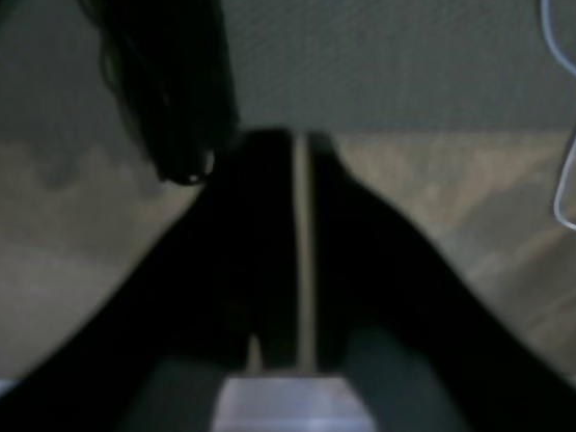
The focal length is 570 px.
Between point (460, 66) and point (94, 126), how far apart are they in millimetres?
465

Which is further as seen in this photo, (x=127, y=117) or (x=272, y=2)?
(x=127, y=117)

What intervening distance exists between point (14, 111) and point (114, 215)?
0.671 ft

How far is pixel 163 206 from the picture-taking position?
83.8cm

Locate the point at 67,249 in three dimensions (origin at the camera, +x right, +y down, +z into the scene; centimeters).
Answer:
(-34.6, 5.3, 90.1)

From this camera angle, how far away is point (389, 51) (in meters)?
0.671

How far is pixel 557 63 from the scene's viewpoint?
2.243ft

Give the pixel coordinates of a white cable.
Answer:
(570, 154)

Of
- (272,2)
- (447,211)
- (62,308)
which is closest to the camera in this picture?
(272,2)

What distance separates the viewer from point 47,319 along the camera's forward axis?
1.030 meters

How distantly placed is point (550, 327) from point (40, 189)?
92.5 centimetres

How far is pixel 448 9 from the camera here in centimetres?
63.7

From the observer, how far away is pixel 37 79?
27.02 inches

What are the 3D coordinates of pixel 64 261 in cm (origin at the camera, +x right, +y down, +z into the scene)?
(-35.9, 7.3, 92.1)

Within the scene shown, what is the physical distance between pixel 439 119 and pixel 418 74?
0.252 feet

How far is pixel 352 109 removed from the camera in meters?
0.727

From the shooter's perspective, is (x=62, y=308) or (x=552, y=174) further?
(x=62, y=308)

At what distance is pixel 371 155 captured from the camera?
0.780 metres
